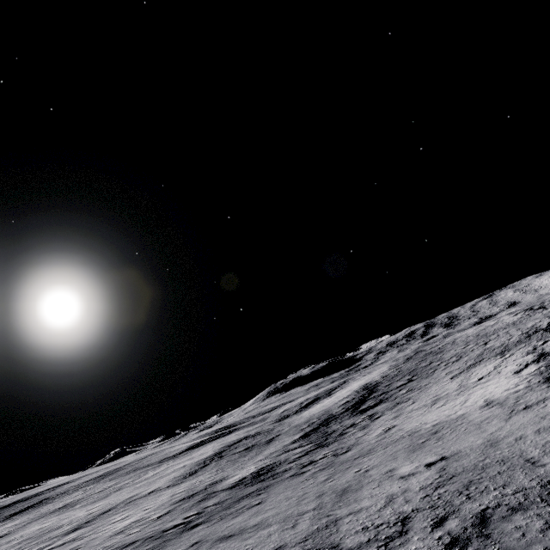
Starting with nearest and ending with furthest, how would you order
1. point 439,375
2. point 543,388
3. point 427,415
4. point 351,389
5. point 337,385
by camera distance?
point 543,388 → point 427,415 → point 439,375 → point 351,389 → point 337,385

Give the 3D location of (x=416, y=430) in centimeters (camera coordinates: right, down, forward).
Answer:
(821, 906, 1598)

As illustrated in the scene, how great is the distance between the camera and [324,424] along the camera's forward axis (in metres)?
27.9

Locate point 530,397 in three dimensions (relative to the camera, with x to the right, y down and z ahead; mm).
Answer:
(13081, 6266, 14070)

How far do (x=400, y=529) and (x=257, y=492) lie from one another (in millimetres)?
9681

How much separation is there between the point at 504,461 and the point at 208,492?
17.1 metres

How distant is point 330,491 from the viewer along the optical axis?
1209 cm

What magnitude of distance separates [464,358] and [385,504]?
26477mm

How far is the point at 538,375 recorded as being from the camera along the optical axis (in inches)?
664

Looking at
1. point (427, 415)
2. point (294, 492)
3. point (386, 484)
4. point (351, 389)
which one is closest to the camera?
point (386, 484)

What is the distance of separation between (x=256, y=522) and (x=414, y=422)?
11809 mm

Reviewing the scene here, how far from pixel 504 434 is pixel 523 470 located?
3349 mm

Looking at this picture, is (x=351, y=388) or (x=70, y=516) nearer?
(x=70, y=516)

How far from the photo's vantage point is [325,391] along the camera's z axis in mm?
55562

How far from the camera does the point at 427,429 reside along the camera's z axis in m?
15.5

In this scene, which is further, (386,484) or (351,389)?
(351,389)

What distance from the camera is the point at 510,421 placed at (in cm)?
1230

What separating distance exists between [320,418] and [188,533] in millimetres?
21109

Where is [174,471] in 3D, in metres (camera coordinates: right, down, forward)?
(-11.59, 22.54, 31.56)

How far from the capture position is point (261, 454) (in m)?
25.3

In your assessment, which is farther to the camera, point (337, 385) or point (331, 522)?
point (337, 385)

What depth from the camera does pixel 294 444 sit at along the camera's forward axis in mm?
24453

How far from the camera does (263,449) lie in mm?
26922
